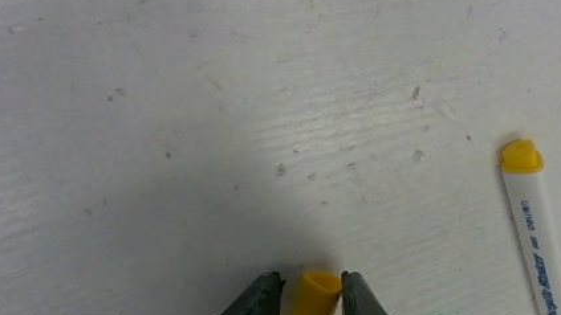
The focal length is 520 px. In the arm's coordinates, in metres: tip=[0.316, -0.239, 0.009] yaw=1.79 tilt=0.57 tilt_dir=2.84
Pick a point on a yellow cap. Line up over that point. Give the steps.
Yellow cap: at (318, 291)
Where the gripper would land: (315, 282)
Error right in the picture: about 0.001 m
Error up in the picture: about -0.002 m
Picture right, in the arm's axes = (cos(yaw), sin(yaw)) = (cos(1.79), sin(1.79)) = (-0.217, 0.976)
Picture up, in the arm's axes = (-sin(yaw), cos(yaw)) = (-0.976, -0.217)
Move = error right * picture right + error up * picture up = 0.001 * (-0.217, 0.976) + (-0.002) * (-0.976, -0.217) = (0.002, 0.001) m
Target = tip + move = (0.316, -0.239) + (0.002, 0.001) = (0.318, -0.238) m
Distance to move = sqrt(0.002^2 + 0.001^2) = 0.002 m
Lined up before moving (within 0.02 m)? 0.002 < 0.02, so yes
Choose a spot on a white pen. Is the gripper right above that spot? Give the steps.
White pen: at (523, 166)
Where the gripper would land: (315, 282)
Error right in the picture: about 0.067 m
Error up in the picture: about 0.029 m
Picture right, in the arm's axes = (cos(yaw), sin(yaw)) = (cos(1.79), sin(1.79)) = (-0.217, 0.976)
Picture up, in the arm's axes = (-sin(yaw), cos(yaw)) = (-0.976, -0.217)
Move = error right * picture right + error up * picture up = 0.067 * (-0.217, 0.976) + 0.029 * (-0.976, -0.217) = (-0.043, 0.059) m
Target = tip + move = (0.316, -0.239) + (-0.043, 0.059) = (0.273, -0.180) m
Distance to move = sqrt((-0.043)^2 + 0.059^2) = 0.073 m
Lined up (within 0.02 m)? 0.073 >= 0.02, so no
